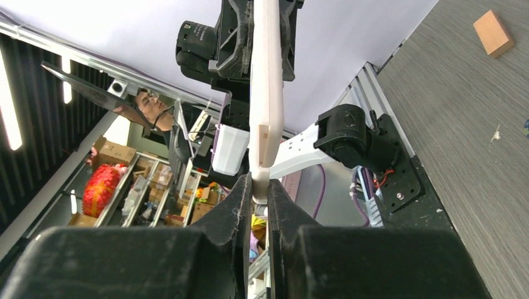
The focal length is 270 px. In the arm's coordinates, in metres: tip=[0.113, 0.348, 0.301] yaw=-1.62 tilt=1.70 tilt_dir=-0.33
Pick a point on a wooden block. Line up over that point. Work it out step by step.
Wooden block: pixel (496, 40)
Spot straight below the gripper: right of the picture
Gap right in the picture ≈ 0.160 m (measured parallel to the ground, though from here the point appears left of the landing spot)
Gap up in the picture ≈ 0.263 m
Picture right, in the arm's axes = (cos(yaw), sin(yaw)) = (cos(-1.62), sin(-1.62)) = (-0.049, -0.999)
Picture up, in the arm's axes = (-sin(yaw), cos(yaw)) = (0.999, -0.049)
Move = gap right × picture right + gap up × picture up = 0.160 × (-0.049, -0.999) + 0.263 × (0.999, -0.049) = (0.255, -0.173) m
New position = tip + move = (0.113, 0.348) + (0.255, -0.173) = (0.368, 0.175) m
Length of the move = √(0.255² + (-0.173)²) = 0.308 m
Already lined up (within 0.02 m)? 0.308 ≥ 0.02, so no
